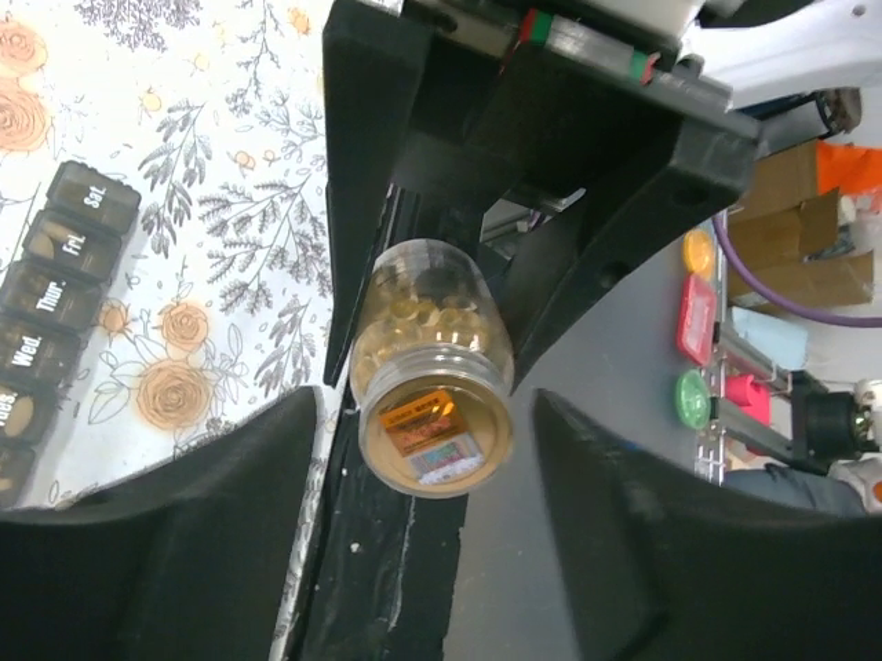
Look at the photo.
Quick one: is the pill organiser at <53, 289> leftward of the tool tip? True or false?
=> true
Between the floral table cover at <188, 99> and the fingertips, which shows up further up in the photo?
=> the floral table cover at <188, 99>
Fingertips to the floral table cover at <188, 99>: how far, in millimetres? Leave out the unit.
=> 297
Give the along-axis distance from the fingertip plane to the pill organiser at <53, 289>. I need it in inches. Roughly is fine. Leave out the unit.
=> 4
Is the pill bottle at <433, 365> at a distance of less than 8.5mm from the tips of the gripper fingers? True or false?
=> false
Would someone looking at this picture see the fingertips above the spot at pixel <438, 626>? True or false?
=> true
